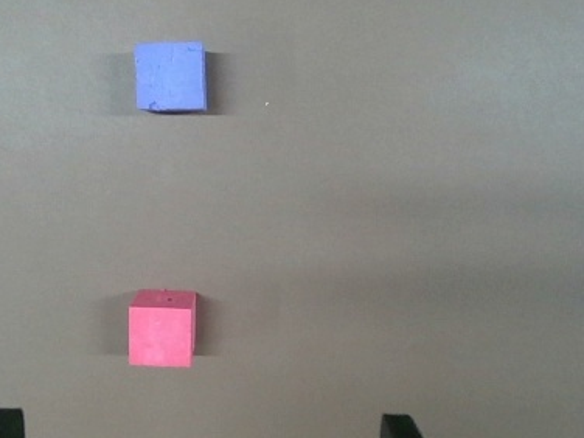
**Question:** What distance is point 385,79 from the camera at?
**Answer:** Approximately 61.0 centimeters.

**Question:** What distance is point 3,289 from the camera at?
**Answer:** Approximately 60.6 centimeters.

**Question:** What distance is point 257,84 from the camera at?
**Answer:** Approximately 59.9 centimeters.

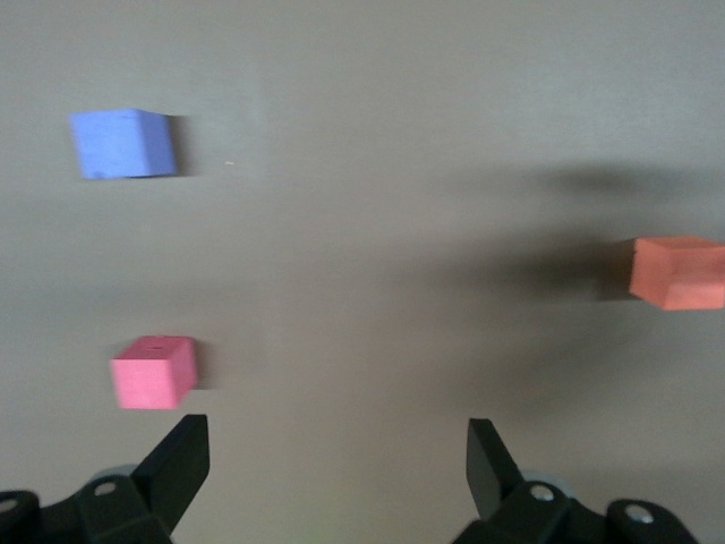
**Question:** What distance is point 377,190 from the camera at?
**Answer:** Approximately 46.2 centimeters.

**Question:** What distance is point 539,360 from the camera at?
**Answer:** Approximately 51.4 centimeters.

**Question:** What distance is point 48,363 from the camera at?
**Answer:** Approximately 52.3 centimeters.

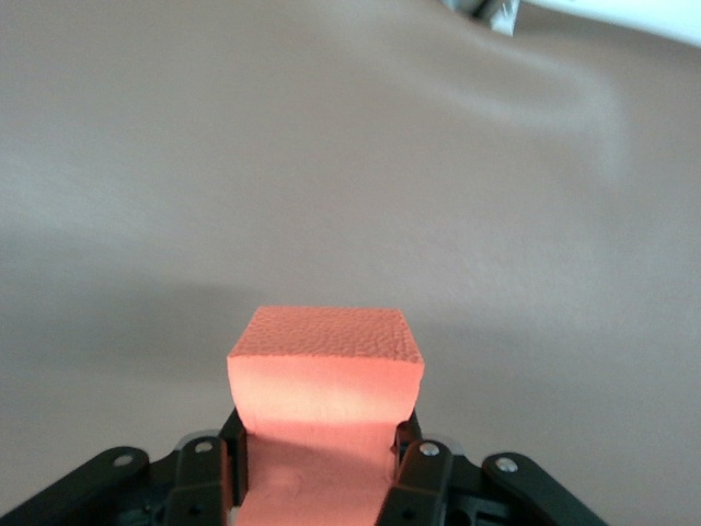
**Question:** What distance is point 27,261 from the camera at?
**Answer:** Approximately 32.0 centimeters.

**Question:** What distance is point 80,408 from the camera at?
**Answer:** Approximately 32.6 centimeters.

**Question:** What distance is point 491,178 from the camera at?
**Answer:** Approximately 37.4 centimeters.

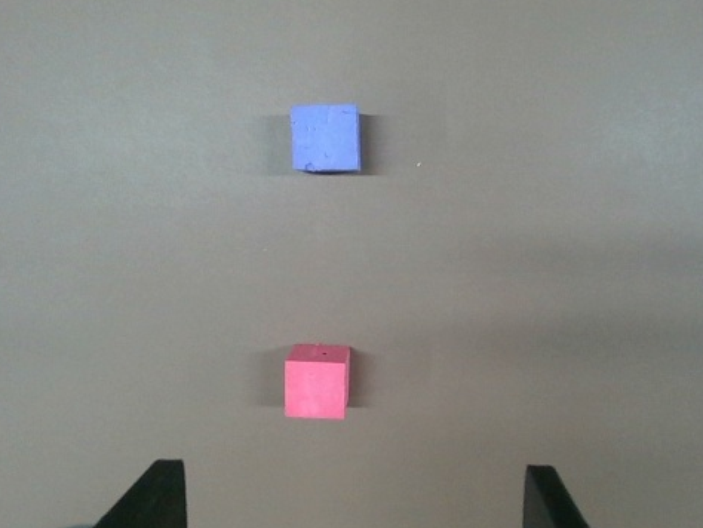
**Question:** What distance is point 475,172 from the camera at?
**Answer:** Approximately 59.0 centimeters.

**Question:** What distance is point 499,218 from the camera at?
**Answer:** Approximately 59.5 centimeters.

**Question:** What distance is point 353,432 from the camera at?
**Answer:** Approximately 63.6 centimeters.

